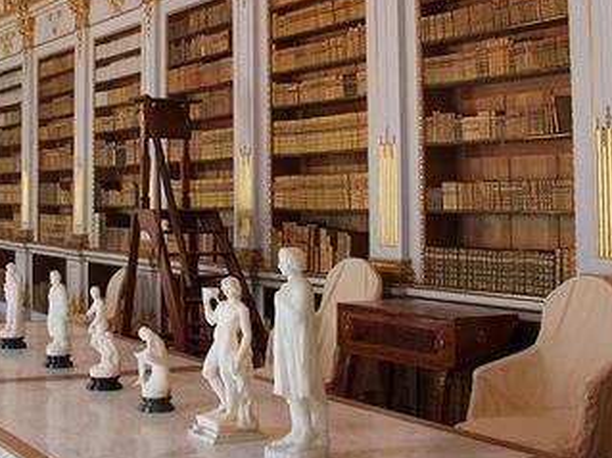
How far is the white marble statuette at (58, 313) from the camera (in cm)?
418.8
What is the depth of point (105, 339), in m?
3.750
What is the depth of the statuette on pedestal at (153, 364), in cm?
333.2
